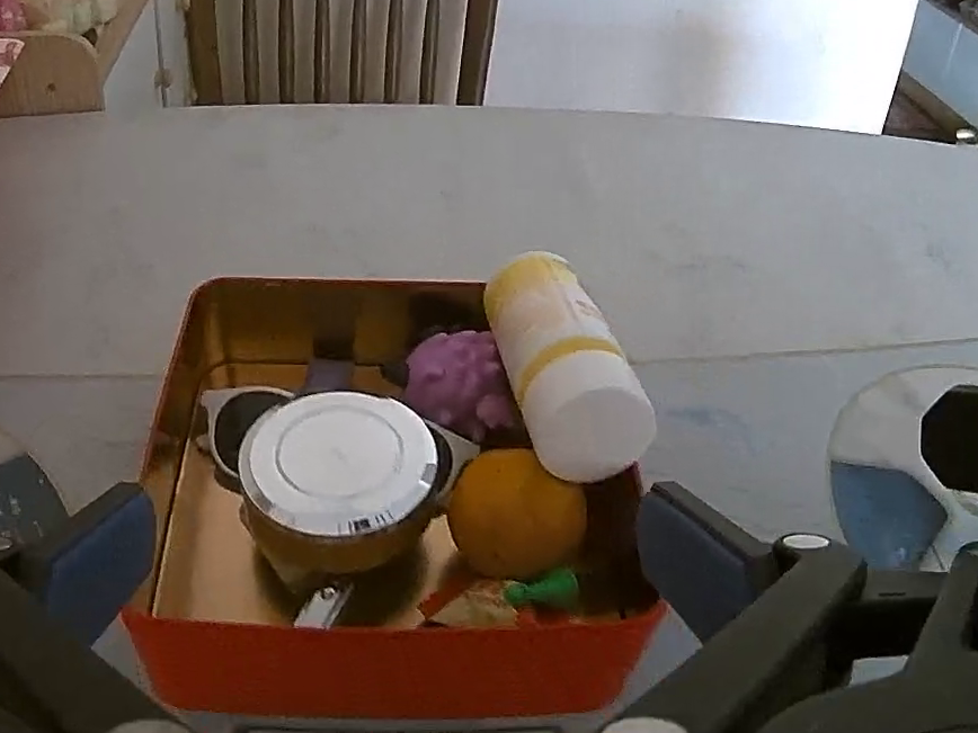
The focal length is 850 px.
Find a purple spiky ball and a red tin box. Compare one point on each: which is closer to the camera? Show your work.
Purple spiky ball: at (464, 382), depth ≈ 35.7 cm
Red tin box: at (385, 652), depth ≈ 24.8 cm
Depths: 24.8 < 35.7
Answer: red tin box
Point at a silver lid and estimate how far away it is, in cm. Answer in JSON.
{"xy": [340, 472], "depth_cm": 30.5}
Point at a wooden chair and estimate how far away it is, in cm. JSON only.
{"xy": [340, 16], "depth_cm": 119.5}
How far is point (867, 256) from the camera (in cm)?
53.9
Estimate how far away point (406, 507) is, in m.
0.295
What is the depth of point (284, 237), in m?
0.522
